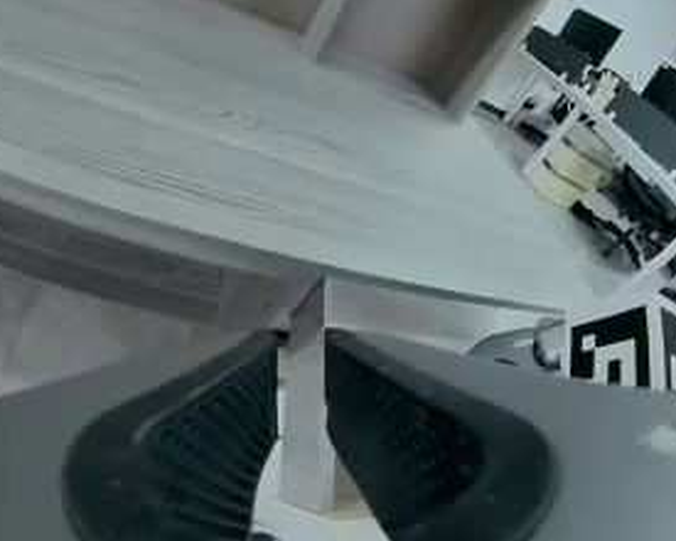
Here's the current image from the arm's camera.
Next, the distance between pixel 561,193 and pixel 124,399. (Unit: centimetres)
About 317.1 cm
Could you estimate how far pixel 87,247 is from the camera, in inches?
About 23.3 in
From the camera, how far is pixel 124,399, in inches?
About 2.8 in
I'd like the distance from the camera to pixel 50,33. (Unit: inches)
About 8.4 in
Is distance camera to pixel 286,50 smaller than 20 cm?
No
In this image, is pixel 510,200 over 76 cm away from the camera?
No
